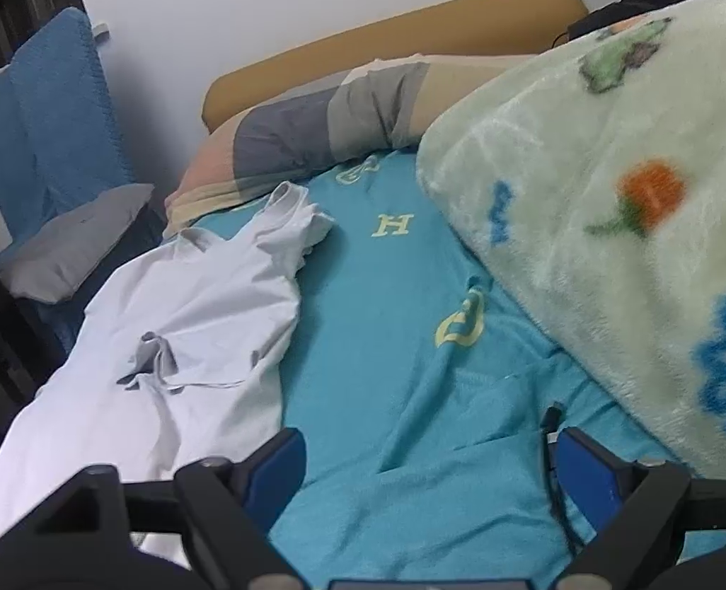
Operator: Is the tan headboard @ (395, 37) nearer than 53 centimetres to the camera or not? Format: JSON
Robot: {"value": false}
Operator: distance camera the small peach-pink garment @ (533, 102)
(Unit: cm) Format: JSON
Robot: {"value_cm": null}
